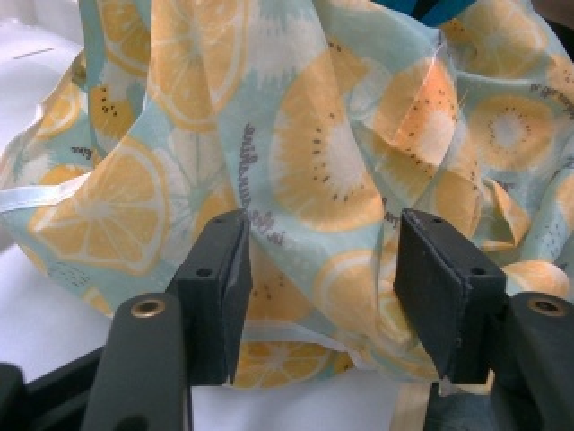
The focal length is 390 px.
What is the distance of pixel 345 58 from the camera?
12.6 cm

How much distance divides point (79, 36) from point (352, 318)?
0.348 metres

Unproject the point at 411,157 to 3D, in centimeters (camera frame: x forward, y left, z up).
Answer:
(12.4, -4.0, 1.9)

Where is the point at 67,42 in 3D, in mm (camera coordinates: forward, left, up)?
(331, 188, 148)

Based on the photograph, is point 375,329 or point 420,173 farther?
point 420,173

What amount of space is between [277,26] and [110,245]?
76 mm

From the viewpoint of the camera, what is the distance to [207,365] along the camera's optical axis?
7.3 cm

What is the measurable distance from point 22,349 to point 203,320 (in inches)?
5.19

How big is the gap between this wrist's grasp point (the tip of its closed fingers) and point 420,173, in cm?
3.7

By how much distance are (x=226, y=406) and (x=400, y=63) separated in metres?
0.147

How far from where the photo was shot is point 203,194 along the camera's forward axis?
0.353 feet

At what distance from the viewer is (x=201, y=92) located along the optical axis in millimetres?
100

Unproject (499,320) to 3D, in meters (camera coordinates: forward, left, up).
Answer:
(0.070, -0.038, -0.019)

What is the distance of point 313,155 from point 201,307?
0.043 meters

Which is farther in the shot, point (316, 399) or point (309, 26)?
point (316, 399)

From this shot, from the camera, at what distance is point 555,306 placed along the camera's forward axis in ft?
0.213

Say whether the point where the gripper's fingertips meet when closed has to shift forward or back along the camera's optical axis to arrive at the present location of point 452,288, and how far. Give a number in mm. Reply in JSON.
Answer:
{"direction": "back", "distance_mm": 41}

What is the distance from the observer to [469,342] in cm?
7.3

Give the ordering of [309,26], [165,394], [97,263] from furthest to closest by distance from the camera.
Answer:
[97,263] → [309,26] → [165,394]

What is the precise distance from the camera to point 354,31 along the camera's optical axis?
124mm

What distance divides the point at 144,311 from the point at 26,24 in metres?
0.384

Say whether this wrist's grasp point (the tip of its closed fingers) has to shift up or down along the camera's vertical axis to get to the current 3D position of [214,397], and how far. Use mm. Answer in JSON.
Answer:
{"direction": "down", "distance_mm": 69}

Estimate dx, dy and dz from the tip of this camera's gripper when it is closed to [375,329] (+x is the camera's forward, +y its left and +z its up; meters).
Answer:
(-0.020, -0.012, -0.020)

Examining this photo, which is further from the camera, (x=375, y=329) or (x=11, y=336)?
(x=11, y=336)

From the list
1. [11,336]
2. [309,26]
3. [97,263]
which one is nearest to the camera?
[309,26]

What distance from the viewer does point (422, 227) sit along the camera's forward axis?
0.092 meters

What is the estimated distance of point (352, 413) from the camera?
172 mm
